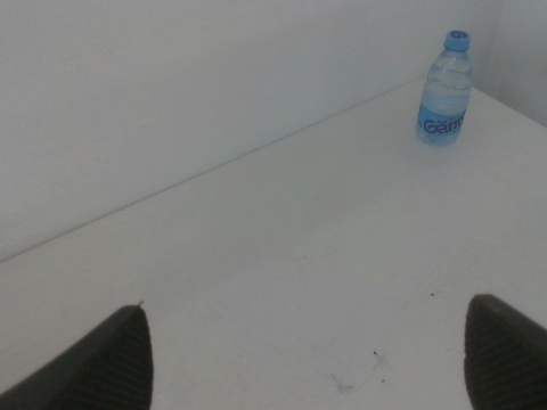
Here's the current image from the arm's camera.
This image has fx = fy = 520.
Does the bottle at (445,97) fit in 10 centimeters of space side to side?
Yes.
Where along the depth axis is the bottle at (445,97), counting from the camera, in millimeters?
Relative to the camera, the bottle at (445,97) sits at a depth of 702 millimeters.
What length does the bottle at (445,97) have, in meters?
Lengthwise, the bottle at (445,97) comes in at around 0.165 meters.
